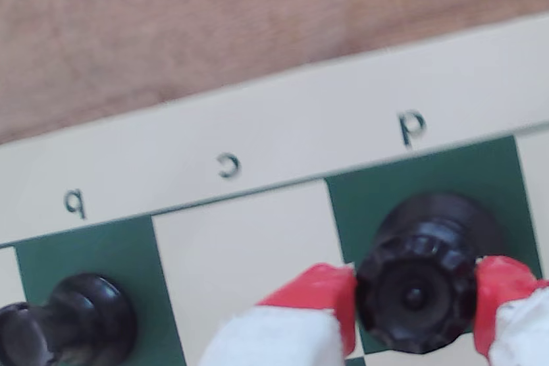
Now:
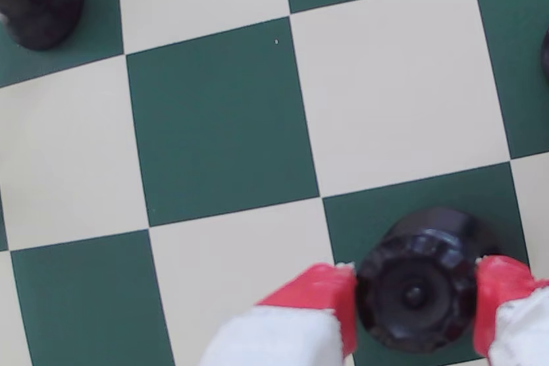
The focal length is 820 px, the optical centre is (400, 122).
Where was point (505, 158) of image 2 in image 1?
out of view
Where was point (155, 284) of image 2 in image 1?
out of view
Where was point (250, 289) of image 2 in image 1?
out of view
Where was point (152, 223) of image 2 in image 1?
out of view
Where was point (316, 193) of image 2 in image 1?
out of view
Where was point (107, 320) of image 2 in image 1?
out of view
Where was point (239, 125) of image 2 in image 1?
out of view
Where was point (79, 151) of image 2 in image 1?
out of view
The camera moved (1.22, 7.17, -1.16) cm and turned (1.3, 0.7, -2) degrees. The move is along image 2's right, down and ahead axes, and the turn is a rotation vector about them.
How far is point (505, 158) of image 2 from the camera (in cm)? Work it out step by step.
Match in image 1: out of view, so can't triangulate
Estimated depth ≈ 15.6 cm
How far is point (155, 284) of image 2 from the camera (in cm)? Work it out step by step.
Match in image 1: out of view, so can't triangulate
Estimated depth ≈ 15.9 cm
